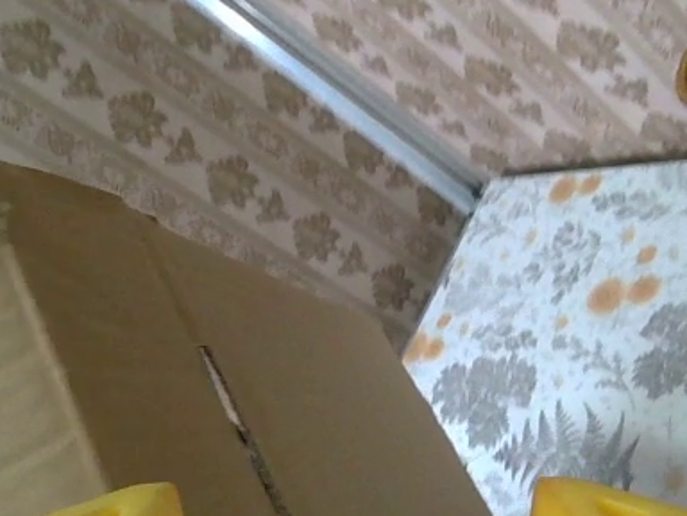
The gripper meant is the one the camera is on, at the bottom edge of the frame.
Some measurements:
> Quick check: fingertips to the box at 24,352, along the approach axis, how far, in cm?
4.9 cm
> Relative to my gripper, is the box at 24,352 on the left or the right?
left
